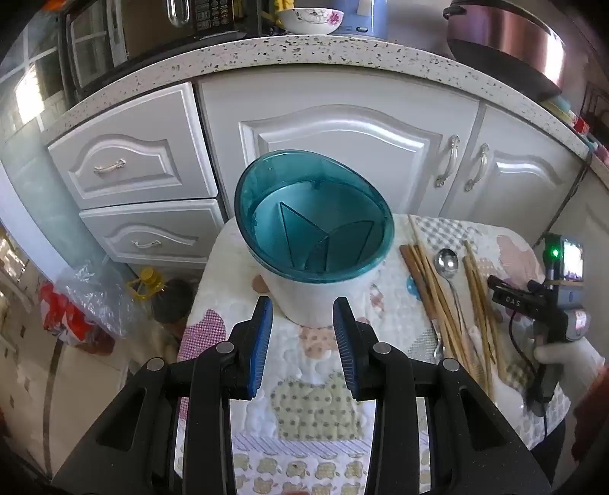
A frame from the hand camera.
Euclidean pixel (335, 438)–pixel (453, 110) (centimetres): 44.7
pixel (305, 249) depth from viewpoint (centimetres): 21.2
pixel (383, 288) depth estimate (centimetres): 26.9
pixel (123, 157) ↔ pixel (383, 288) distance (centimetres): 48.5
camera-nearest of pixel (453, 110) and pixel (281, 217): pixel (281, 217)
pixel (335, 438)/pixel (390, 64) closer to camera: pixel (335, 438)
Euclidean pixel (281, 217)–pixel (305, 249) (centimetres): 3.7
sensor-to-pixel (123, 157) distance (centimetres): 32.1
